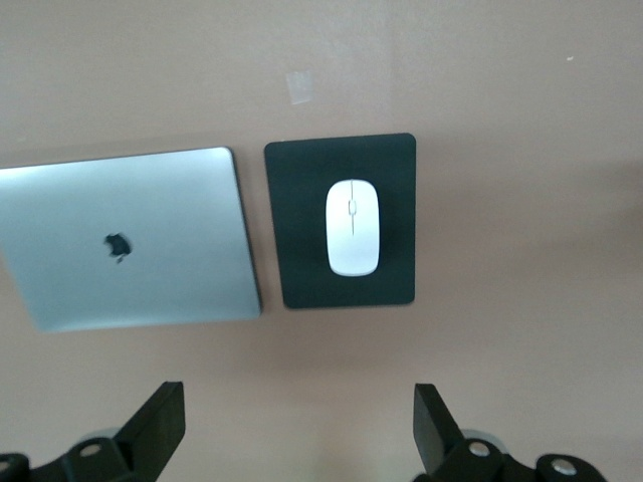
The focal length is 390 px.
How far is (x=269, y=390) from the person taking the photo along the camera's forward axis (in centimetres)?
54.6

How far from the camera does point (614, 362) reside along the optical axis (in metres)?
0.51

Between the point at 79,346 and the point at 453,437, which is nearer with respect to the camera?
the point at 453,437

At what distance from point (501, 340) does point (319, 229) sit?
0.911ft

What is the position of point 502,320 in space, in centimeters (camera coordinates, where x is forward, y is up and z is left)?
(48.8, -9.5, -22.4)

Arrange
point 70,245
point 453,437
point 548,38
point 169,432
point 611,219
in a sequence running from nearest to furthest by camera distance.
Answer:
point 453,437
point 169,432
point 548,38
point 611,219
point 70,245

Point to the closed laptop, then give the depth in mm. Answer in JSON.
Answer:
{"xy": [131, 241], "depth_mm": 457}

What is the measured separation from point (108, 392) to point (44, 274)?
0.20 m

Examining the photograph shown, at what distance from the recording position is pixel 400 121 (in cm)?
40.4

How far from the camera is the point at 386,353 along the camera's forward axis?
1.689ft

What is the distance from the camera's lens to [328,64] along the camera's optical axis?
15.21 inches

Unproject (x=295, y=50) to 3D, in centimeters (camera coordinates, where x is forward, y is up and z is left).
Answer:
(38.3, 19.2, 2.8)

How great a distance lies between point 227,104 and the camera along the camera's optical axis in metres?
0.41

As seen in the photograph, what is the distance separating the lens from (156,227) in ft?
1.48

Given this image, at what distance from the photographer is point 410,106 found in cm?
39.8

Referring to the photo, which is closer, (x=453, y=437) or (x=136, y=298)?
(x=453, y=437)

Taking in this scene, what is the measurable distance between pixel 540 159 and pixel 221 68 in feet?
1.13

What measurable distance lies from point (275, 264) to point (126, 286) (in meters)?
0.19
